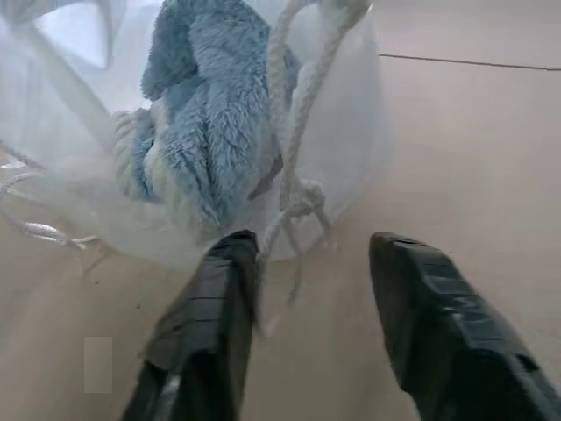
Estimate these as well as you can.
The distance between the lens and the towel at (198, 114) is 11.1 centimeters.
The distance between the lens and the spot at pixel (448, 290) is 6.6 centimeters.
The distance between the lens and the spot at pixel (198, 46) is 12.1 centimeters.
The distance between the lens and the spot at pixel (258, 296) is 8.8 centimeters.
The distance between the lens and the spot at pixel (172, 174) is 10.3 centimeters.
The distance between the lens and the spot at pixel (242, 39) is 11.5 centimeters.
